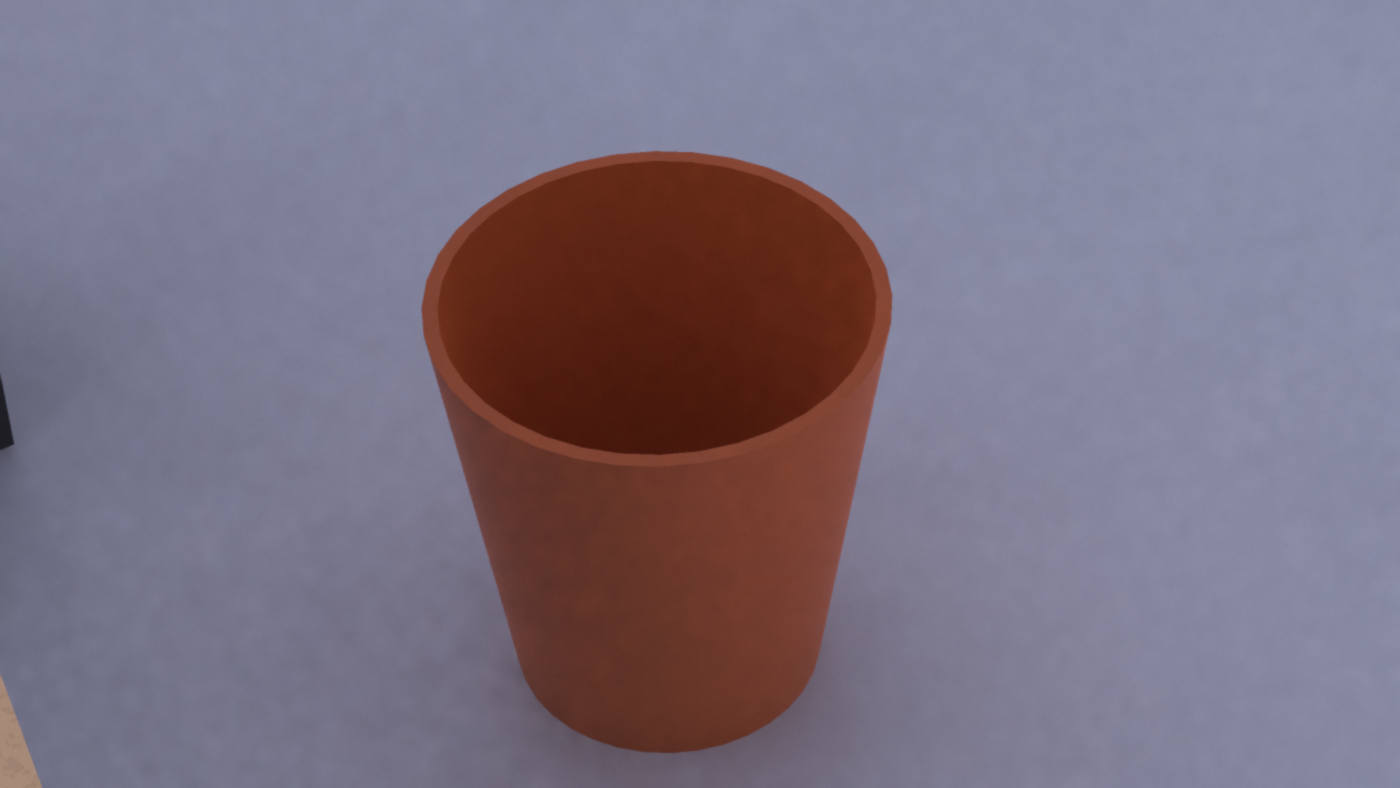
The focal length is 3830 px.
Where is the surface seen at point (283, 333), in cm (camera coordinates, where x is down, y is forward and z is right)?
(-1.3, 85.0, -9.3)

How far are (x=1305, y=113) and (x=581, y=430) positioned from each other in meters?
0.219

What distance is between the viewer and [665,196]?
0.751 metres

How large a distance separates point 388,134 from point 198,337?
8.0cm

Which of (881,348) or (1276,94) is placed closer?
(881,348)

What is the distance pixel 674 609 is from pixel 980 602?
0.299 feet

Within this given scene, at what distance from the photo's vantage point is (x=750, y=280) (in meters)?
0.757

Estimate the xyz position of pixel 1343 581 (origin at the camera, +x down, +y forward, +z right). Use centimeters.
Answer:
(3.9, 78.8, 13.3)

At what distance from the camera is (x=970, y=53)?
918 mm

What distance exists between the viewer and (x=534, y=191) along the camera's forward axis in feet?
2.433

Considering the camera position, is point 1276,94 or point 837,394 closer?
point 837,394

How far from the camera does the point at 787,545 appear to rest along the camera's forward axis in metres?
0.717

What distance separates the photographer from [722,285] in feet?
2.496

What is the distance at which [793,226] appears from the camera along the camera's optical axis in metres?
0.744

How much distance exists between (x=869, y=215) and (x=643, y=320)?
0.122 metres

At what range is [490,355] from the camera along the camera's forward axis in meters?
0.748

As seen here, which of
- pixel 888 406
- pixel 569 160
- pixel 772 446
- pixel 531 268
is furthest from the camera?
pixel 569 160

